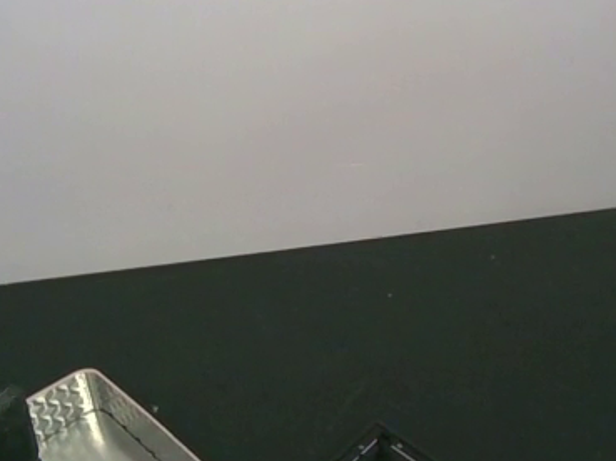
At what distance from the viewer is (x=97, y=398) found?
0.51 m

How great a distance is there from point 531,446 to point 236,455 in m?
0.22

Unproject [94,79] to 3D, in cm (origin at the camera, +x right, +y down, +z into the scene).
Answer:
(-19.6, -13.9, 60.6)

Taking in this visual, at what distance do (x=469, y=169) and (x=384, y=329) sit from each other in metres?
0.25

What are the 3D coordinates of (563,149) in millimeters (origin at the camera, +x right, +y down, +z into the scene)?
(308, -98, 775)

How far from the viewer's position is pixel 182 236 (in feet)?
2.36

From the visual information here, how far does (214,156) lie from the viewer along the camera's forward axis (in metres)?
0.68

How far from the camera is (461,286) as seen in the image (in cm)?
67.0

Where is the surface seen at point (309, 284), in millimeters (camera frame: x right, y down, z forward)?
(2, 55, 674)

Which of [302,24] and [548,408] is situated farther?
[302,24]

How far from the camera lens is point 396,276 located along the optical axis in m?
0.69

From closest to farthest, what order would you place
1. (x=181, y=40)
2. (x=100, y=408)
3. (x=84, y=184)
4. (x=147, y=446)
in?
1. (x=147, y=446)
2. (x=100, y=408)
3. (x=181, y=40)
4. (x=84, y=184)

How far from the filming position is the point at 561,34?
2.263ft

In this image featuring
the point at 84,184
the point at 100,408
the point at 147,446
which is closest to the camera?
the point at 147,446

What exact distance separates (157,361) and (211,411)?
80 mm

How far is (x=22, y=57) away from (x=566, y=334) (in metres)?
0.56

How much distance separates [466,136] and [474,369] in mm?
283

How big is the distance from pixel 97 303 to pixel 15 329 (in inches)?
2.98

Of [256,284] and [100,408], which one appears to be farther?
[256,284]

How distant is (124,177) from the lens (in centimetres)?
66.7

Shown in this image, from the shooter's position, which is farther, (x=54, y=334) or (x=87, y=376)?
(x=54, y=334)

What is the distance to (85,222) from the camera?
684 mm

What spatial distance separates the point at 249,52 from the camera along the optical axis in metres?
0.62
